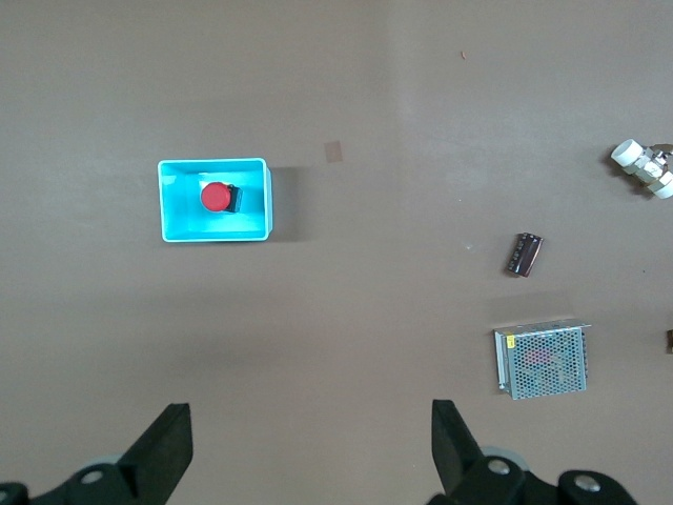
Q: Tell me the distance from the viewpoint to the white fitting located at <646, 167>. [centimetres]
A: That's 55.8 cm.
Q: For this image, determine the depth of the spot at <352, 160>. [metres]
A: Depth: 0.598 m.
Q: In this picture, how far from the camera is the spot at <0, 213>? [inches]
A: The depth is 24.2 in.
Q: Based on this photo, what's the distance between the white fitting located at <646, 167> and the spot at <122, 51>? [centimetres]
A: Approximately 76.0 cm.
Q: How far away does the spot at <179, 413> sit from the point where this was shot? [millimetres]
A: I'd estimate 138 mm.
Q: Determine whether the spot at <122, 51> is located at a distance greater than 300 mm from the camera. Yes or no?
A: yes
